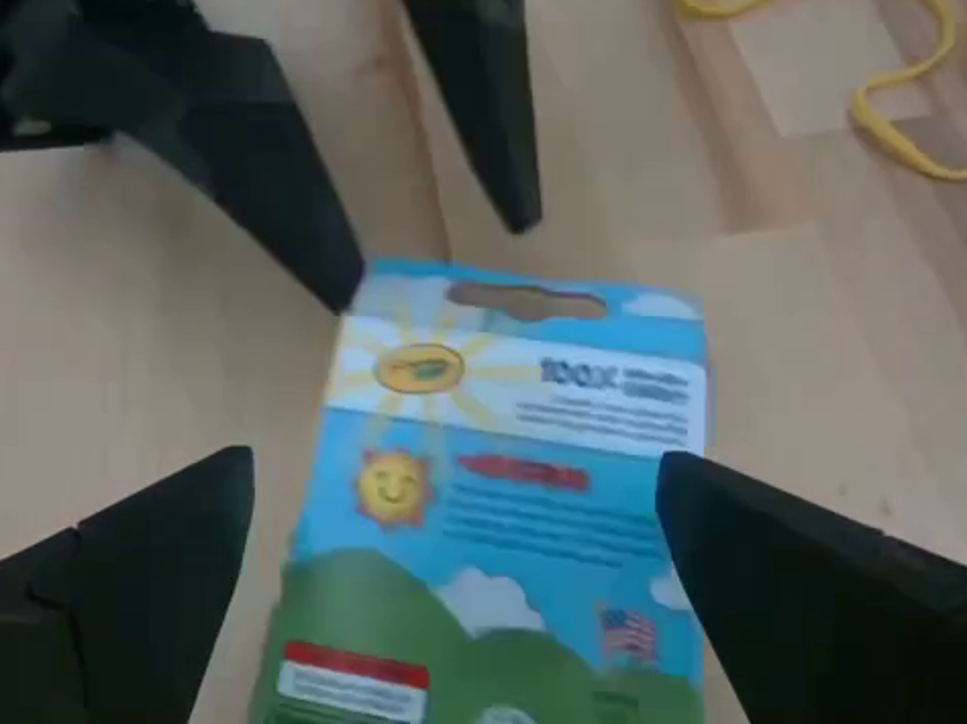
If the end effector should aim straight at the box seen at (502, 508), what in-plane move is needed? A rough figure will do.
7 mm right; 12 mm down.
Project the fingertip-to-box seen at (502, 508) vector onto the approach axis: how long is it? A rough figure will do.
8 mm.
